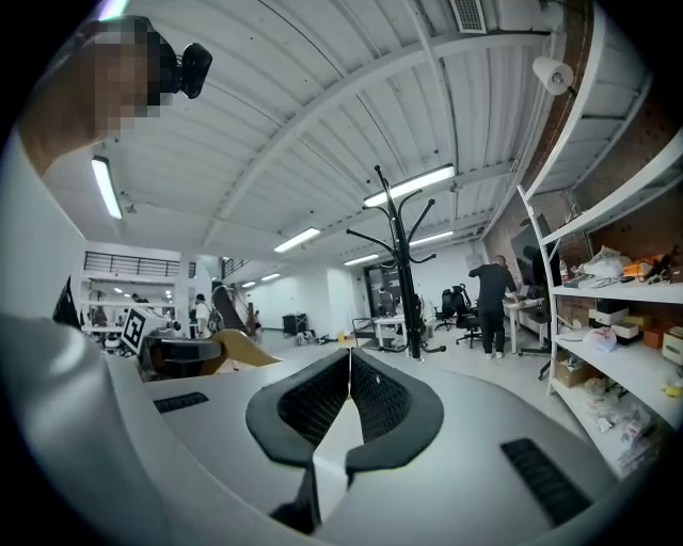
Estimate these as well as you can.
The coat rack at [404, 268] is how far from the camera?
0.58 meters
What's the depth to the spot at [459, 357]?
2.18 meters
Which one's further back, the spot at [320, 138] or the spot at [408, 209]?
the spot at [408, 209]
Which of the spot at [245, 211] and the spot at [391, 315] is at the front, depth-wise?
the spot at [245, 211]
depth from camera for the spot at [336, 122]
1.24 meters
